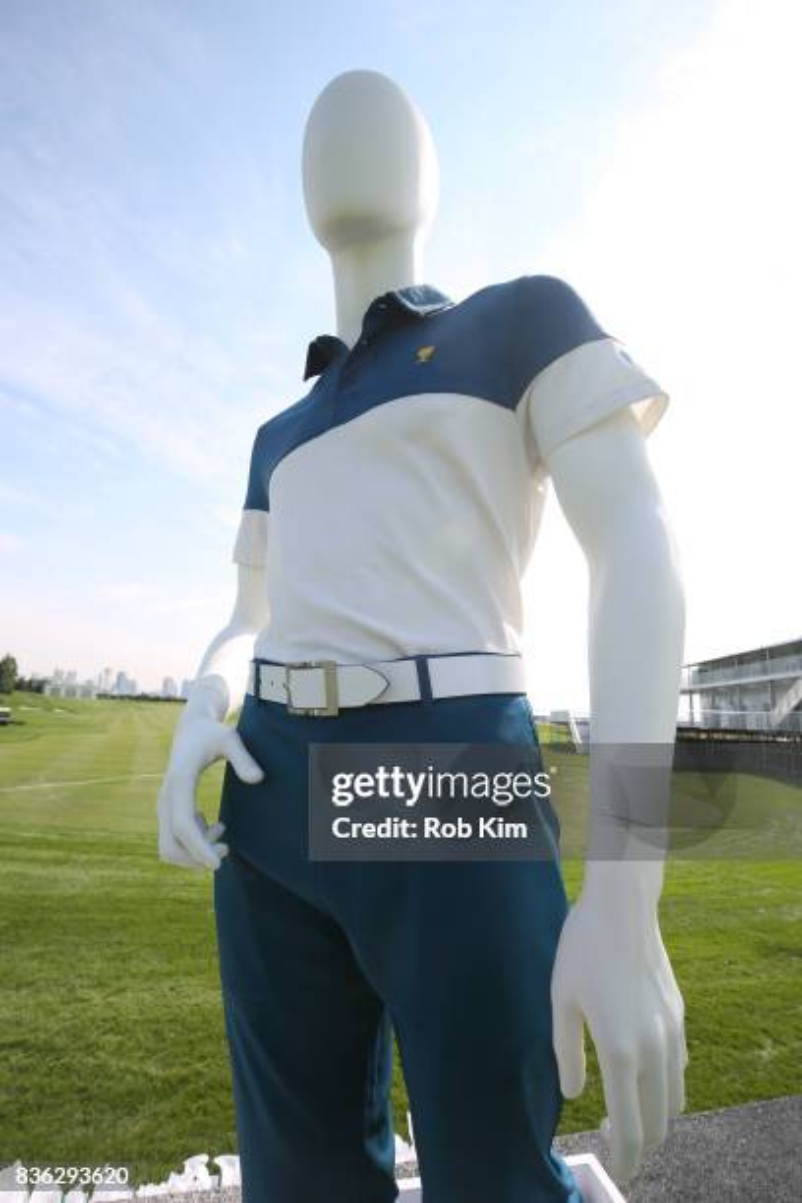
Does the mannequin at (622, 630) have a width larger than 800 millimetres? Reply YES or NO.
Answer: NO
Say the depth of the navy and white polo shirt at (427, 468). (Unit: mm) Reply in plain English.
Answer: The navy and white polo shirt at (427, 468) has a depth from the camera of 924 millimetres.
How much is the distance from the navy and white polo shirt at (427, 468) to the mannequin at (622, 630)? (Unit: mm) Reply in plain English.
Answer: The distance from the navy and white polo shirt at (427, 468) to the mannequin at (622, 630) is 291 millimetres.
